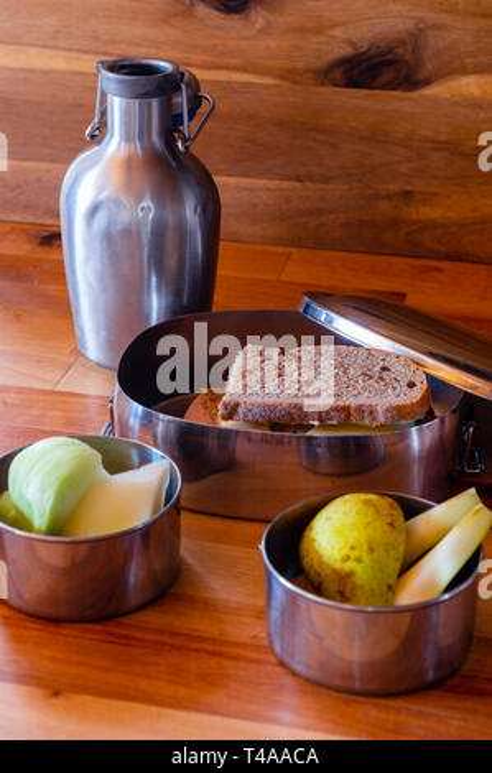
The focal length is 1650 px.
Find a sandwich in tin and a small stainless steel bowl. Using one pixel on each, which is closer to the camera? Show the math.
Sandwich in tin: pixel (303, 402), depth ≈ 85.8 cm
Small stainless steel bowl: pixel (362, 629), depth ≈ 71.2 cm
Depths: 71.2 < 85.8
Closer: small stainless steel bowl
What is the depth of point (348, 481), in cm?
82.9
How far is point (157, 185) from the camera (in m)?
0.953
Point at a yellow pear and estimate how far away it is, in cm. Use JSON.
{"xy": [356, 550], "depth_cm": 74.2}
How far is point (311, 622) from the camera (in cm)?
72.1
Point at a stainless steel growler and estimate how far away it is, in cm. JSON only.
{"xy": [140, 208], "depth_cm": 95.2}
